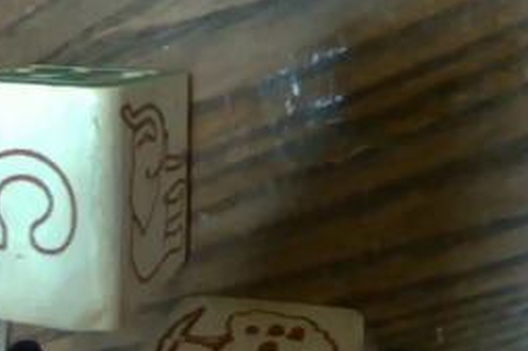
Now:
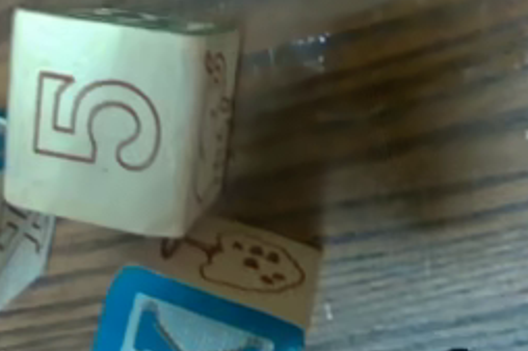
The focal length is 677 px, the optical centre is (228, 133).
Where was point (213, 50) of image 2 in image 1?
[135, 102]
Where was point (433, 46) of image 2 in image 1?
[412, 70]
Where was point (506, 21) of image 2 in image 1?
[496, 32]
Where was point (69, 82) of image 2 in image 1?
out of view
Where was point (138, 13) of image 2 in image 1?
[69, 67]
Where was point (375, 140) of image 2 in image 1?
[357, 187]
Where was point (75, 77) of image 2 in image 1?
out of view
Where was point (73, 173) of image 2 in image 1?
out of view
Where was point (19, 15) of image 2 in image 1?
out of view
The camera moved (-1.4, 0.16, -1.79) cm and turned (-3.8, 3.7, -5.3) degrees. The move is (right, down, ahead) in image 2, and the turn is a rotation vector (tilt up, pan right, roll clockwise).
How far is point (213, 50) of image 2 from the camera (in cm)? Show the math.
Same point in image 1: (135, 102)
Lens distortion: small
Corrected for the turn = (135, 102) rotated by (3.8, -3.7, 5.3) degrees = (95, 46)
Shift in x = 95 - 213 = -118 px
Pixels from centre = 95 - 228 = -133 px
Depth = (focal length * move right - pixels from centre * move ahead) / shift = (677 * (-1.4) - (-133) * (-1.79)) / (-118) = (-947.8 - 238.07) / (-118) = -1185.87 / (-118) = 10.0 cm
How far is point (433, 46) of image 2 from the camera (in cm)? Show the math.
Same point in image 1: (412, 70)
Lens distortion: small
Corrected for the turn = (412, 70) rotated by (3.8, -3.7, 5.3) degrees = (374, 41)
Shift in x = 374 - 433 = -59 px
Pixels from centre = 374 - 228 = 146 px
Depth = (focal length * move right - pixels from centre * move ahead) / shift = (677 * (-1.4) - 146 * (-1.79)) / (-59) = (-947.8 - (-261.34)) / (-59) = -686.46 / (-59) = 11.6 cm
